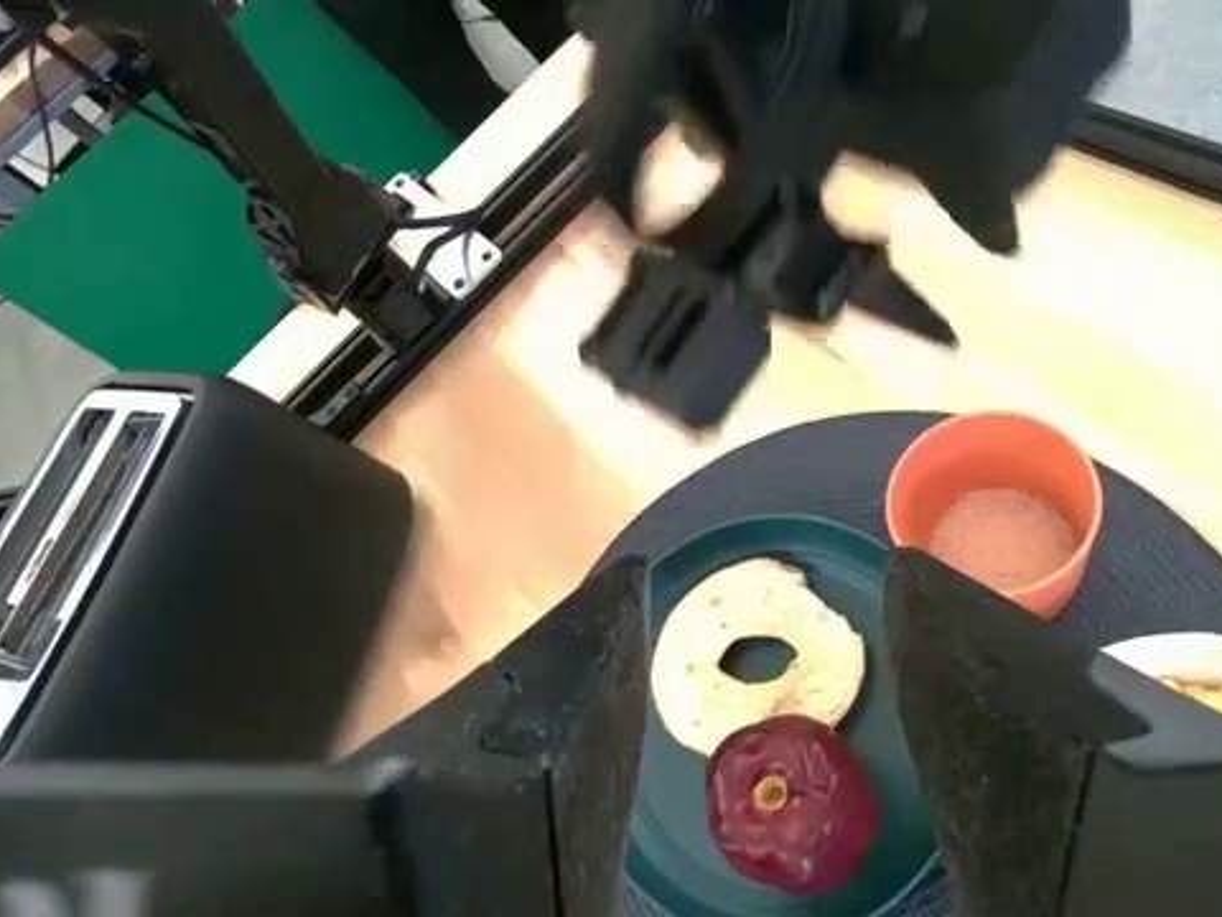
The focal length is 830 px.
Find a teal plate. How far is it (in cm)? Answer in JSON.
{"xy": [665, 852], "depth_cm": 39.3}
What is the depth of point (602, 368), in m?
0.208
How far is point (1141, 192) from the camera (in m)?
0.471
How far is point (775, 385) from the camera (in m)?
0.512
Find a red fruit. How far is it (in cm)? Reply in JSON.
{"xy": [795, 826], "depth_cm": 31.4}
